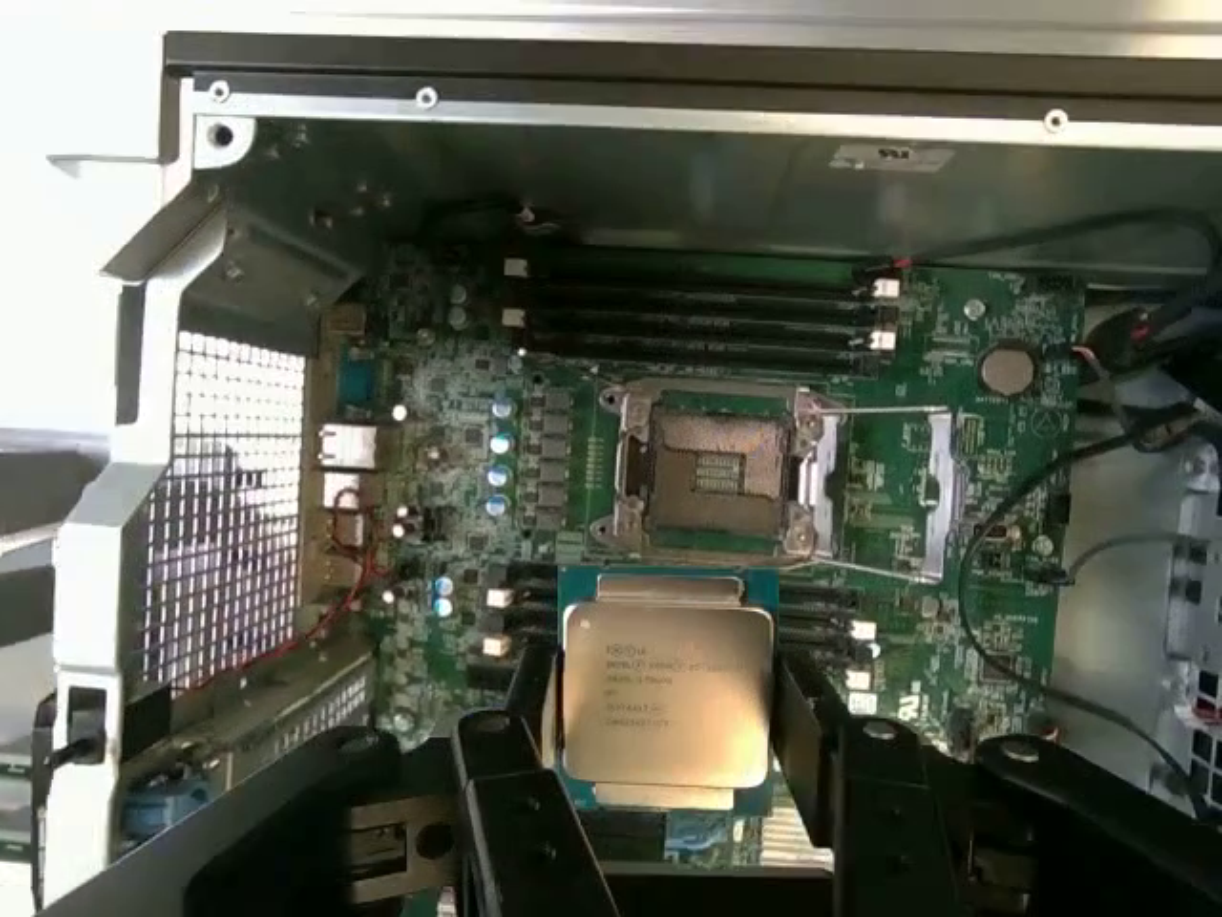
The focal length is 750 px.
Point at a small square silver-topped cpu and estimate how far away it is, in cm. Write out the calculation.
Location: (669, 658)
Opposite edges: (564, 678), (770, 684)
Size in pixels = √((770 - 564)² + (684 - 678)²) = 206 px
Actual size ≈ 3.8 cm
Depth = focal length · actual size / size in pixels = 750 · 3.8 / 206 = 13.8 cm
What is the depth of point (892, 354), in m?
0.313
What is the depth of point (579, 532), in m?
0.328
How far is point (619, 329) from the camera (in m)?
0.321
